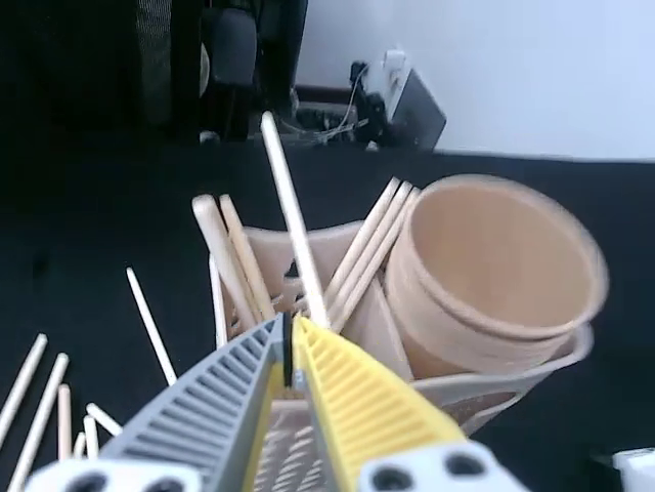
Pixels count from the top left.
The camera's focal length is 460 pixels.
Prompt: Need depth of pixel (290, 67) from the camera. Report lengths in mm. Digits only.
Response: 1421

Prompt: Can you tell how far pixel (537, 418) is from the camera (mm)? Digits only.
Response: 348

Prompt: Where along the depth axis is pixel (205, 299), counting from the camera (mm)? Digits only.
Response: 363

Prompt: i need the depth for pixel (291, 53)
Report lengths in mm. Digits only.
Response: 1398

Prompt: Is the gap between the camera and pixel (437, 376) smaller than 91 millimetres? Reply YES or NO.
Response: NO.

